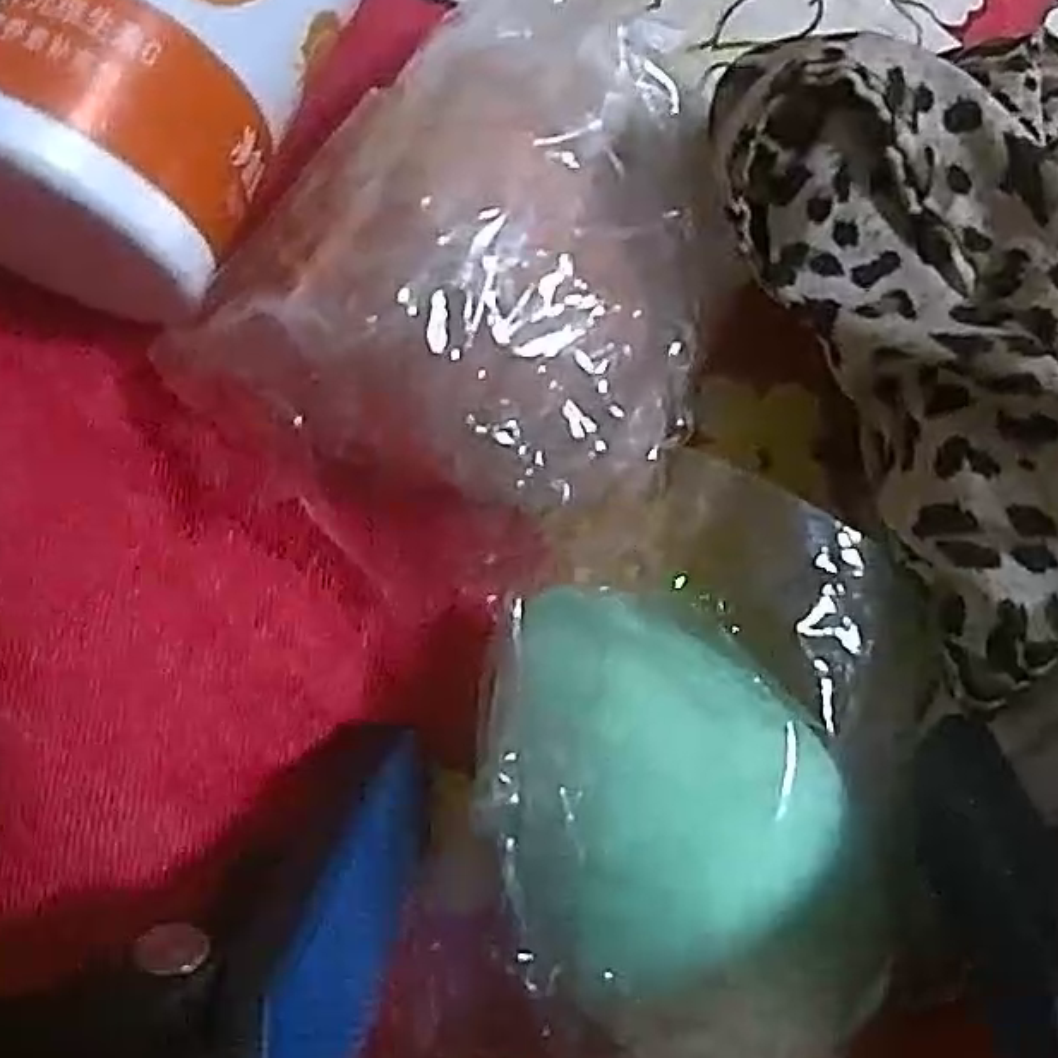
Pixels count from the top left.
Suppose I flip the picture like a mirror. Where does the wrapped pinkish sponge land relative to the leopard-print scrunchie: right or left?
Right.

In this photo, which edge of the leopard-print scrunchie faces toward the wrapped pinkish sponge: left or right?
Left.

